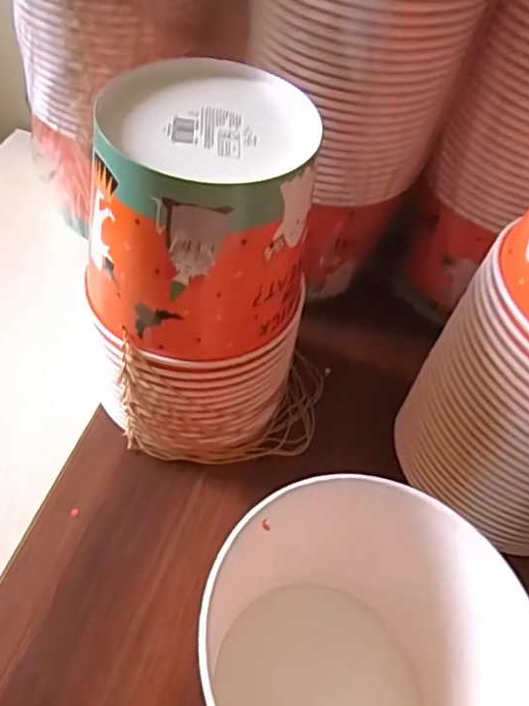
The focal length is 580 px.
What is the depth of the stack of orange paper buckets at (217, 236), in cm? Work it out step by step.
Edge pixels: (204, 57), (204, 462)
Physical size: about 29.2 cm
Size in pixels = 462 - 57 = 405 px
Depth = focal length * physical size / size in pixels = 580 * 29.2 / 405 = 41.8 cm
